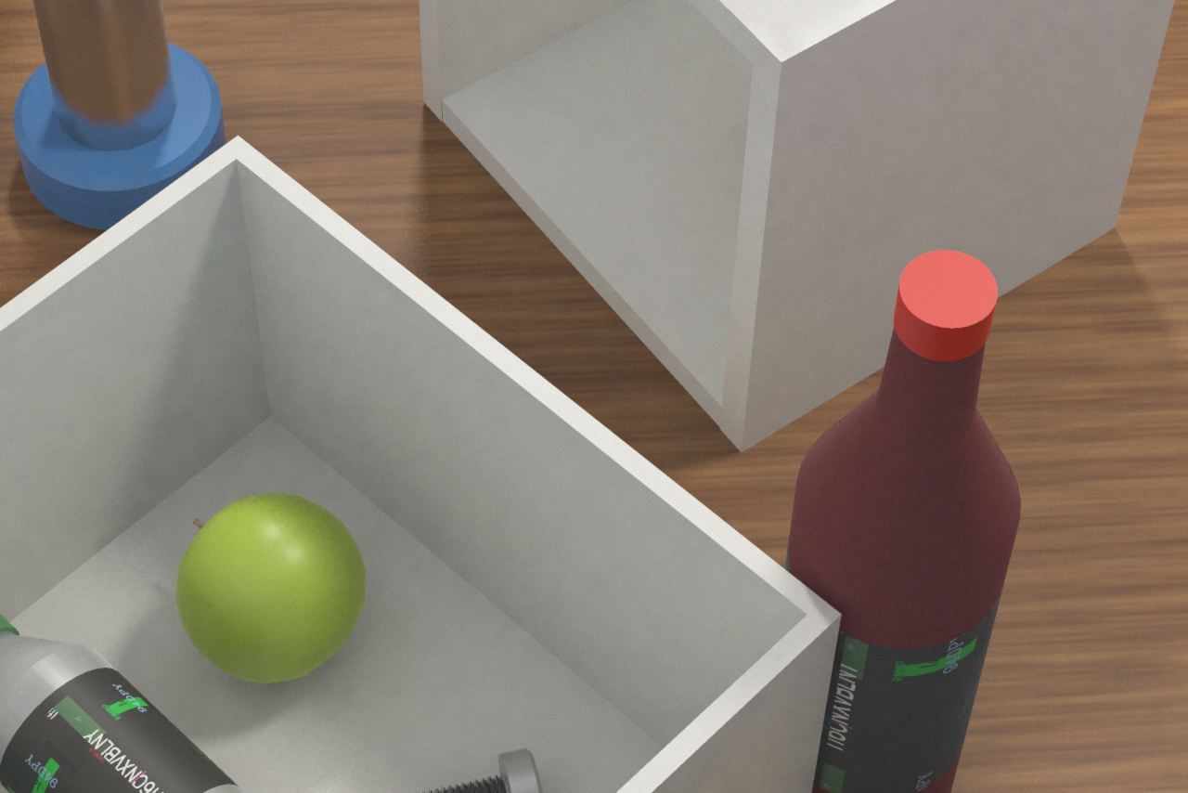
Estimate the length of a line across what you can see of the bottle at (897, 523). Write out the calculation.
Actual size: about 7.4 cm
Edges: (792, 509), (1014, 539)
Size in the image = sqrt((1014 - 792)^2 + (539 - 509)^2) = 224 px
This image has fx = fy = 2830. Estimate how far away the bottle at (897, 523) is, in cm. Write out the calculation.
Distance from the camera = focal length * actual size / size in the image = 2830 * 7.4 / 224 = 93.5 cm
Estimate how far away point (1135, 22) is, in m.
1.14
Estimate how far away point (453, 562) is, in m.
1.15
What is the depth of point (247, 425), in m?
1.18
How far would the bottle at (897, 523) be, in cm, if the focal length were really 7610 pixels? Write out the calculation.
Distance from the camera = focal length * actual size / size in the image = 7610 * 7.4 / 224 = 251.4 cm
